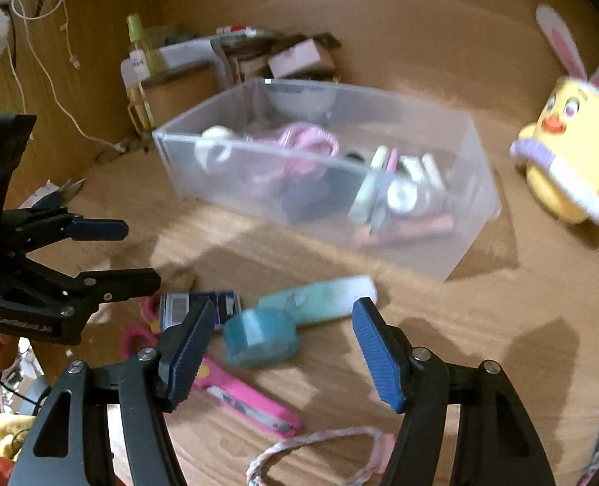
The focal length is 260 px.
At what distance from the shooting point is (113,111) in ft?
1.13

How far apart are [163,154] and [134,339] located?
0.514 ft

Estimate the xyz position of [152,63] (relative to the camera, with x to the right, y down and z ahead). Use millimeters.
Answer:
(-201, -253, 255)

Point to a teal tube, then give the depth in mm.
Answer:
[321,295], 153 mm

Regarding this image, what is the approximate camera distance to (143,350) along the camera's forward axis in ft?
0.23

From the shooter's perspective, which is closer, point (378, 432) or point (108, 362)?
point (378, 432)

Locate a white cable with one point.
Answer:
(56, 98)

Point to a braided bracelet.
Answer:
[311, 463]

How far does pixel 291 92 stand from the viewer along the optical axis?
0.890 feet

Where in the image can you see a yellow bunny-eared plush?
(568, 169)

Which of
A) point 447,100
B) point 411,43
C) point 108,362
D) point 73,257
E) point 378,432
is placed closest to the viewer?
point 378,432

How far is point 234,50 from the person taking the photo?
26.1 centimetres

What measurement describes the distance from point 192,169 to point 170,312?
0.407 feet

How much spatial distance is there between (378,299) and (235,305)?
0.304 ft

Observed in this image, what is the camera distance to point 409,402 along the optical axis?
0.196 ft

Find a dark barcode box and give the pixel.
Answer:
(227, 301)

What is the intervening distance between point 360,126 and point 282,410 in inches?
10.99

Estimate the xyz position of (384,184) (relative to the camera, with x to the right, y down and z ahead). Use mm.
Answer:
(47, -32, 135)

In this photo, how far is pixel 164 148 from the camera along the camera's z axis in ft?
0.64

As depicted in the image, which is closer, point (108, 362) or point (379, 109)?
point (108, 362)

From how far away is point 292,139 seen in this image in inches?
10.07

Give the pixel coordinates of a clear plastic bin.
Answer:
[461,249]

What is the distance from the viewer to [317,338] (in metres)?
0.15
